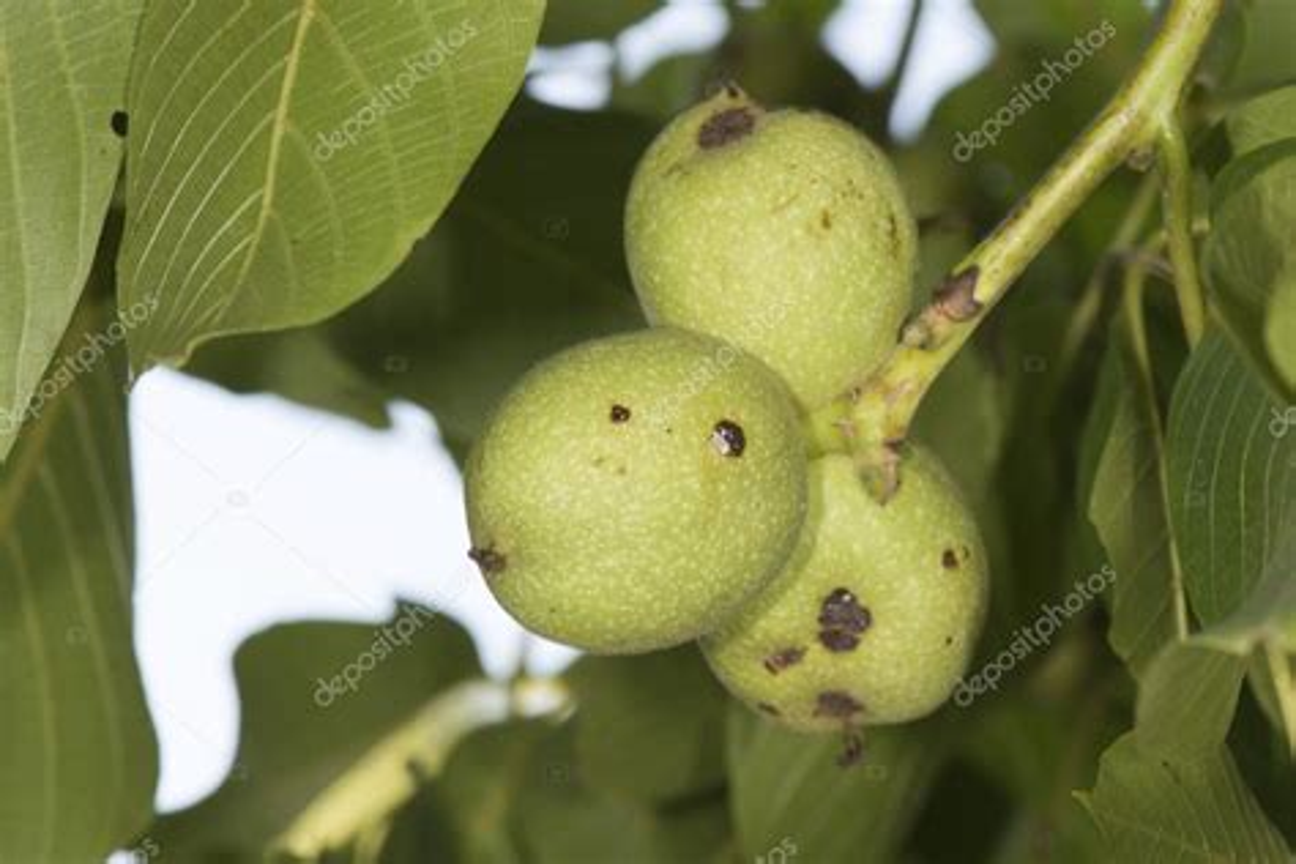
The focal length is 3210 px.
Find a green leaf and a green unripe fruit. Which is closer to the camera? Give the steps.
Green leaf: pixel (1136, 512), depth ≈ 49.8 cm
Green unripe fruit: pixel (638, 490), depth ≈ 42.8 cm
Compare the depths: 42.8 < 49.8
Closer: green unripe fruit
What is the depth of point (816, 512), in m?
0.456
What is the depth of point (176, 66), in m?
0.429
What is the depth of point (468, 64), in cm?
43.1
